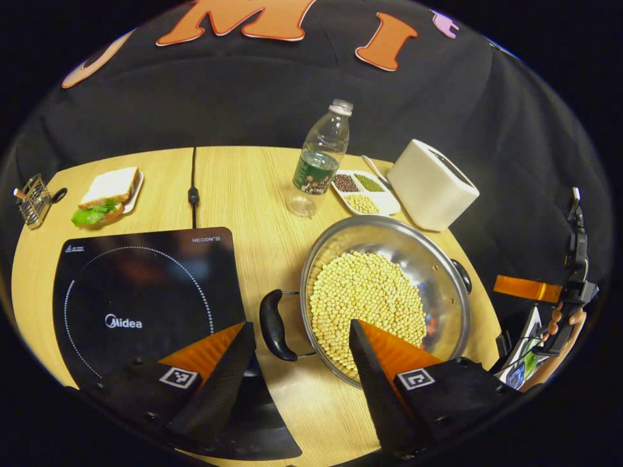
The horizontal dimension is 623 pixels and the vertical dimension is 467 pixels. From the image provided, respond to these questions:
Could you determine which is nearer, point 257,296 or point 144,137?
point 257,296

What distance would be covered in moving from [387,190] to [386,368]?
476 millimetres

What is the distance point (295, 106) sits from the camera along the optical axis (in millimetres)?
408

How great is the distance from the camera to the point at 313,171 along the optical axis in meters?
0.27

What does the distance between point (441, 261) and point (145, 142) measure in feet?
2.21

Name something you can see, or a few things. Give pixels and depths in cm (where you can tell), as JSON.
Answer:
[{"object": "cable", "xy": [193, 190]}, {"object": "steel pot", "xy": [435, 266], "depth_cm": 27.8}, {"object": "black induction cooktop", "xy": [143, 292], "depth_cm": 13.6}, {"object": "water bottle", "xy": [322, 159]}, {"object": "white toaster", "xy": [432, 185], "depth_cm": 38.2}, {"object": "plate", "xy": [132, 201], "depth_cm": 23.7}]

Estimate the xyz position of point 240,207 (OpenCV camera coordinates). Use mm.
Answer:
(-116, -48, 324)

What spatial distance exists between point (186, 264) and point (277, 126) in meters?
0.43

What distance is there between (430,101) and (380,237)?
586mm

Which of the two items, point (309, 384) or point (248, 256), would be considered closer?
point (309, 384)

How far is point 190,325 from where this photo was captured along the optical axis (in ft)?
0.44

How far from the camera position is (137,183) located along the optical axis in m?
0.27

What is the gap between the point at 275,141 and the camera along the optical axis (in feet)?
1.56

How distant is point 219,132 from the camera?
0.41m

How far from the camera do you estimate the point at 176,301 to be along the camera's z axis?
0.474 feet

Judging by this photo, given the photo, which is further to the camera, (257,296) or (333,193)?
(333,193)

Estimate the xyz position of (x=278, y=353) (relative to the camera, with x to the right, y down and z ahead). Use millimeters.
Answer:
(-27, 118, 150)

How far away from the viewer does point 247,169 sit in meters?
0.40
